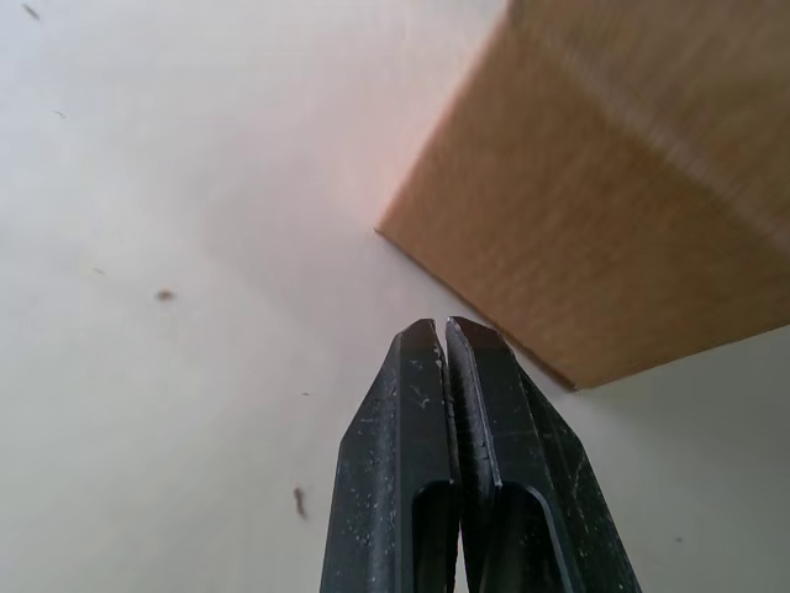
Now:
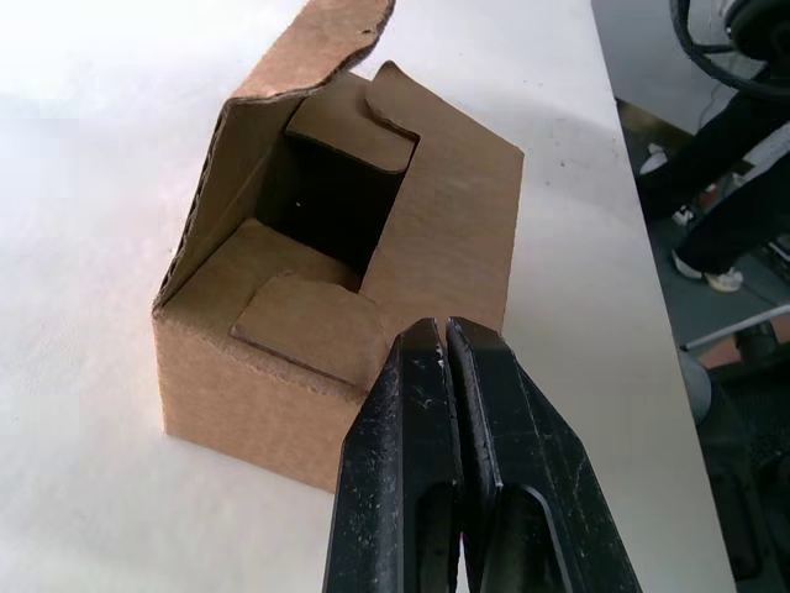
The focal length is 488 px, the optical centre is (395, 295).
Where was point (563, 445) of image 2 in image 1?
on the gripper
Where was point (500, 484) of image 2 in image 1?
on the gripper
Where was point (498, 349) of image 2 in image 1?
on the gripper
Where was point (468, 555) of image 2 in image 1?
on the gripper
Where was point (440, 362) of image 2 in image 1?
on the gripper
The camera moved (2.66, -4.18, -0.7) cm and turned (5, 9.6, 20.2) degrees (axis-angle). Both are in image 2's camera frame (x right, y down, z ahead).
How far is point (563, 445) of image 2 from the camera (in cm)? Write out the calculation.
Same point in image 1: it moves with the camera, so can't triangulate
Estimated depth ≈ 6.3 cm
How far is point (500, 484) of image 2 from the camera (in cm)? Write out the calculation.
Same point in image 1: it moves with the camera, so can't triangulate
Estimated depth ≈ 5.7 cm
